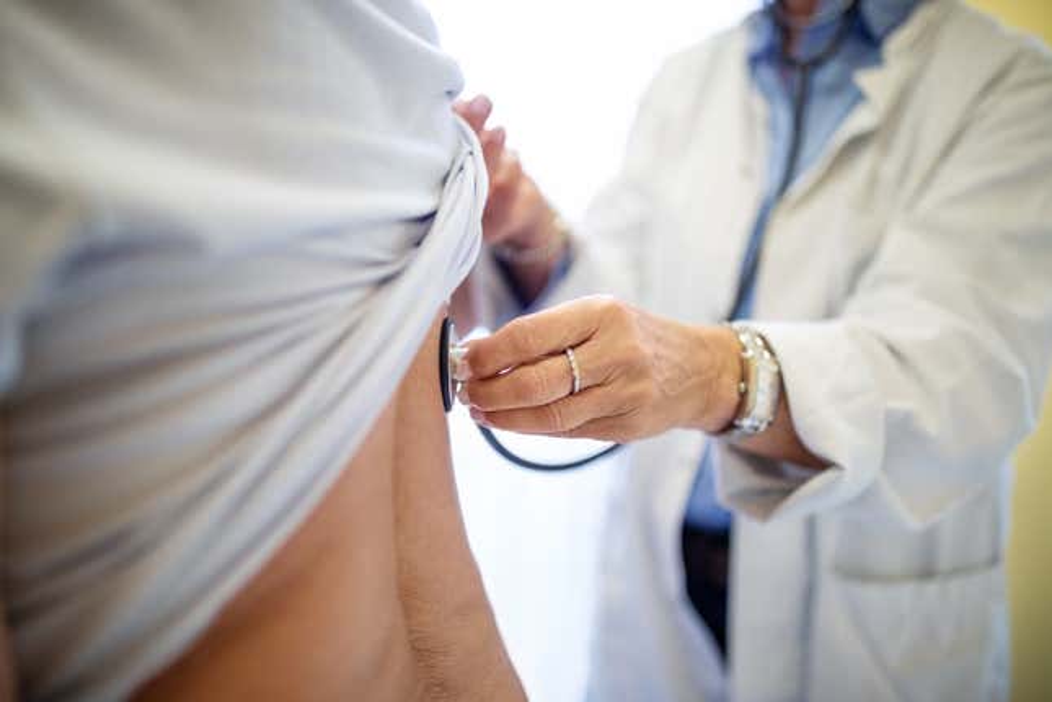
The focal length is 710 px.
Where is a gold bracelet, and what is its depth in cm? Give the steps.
Position in the image: (537, 250)
Edges: (501, 260), (568, 235)
Span in the image = √((568 − 501)² + (260 − 235)²) = 72 px
Real span ≈ 4.7 cm
Depth = focal length × real span / span in the image = 710 × 4.7 / 72 = 46.3 cm
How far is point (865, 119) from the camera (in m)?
0.412
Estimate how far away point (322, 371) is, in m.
0.202
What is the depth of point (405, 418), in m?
0.260
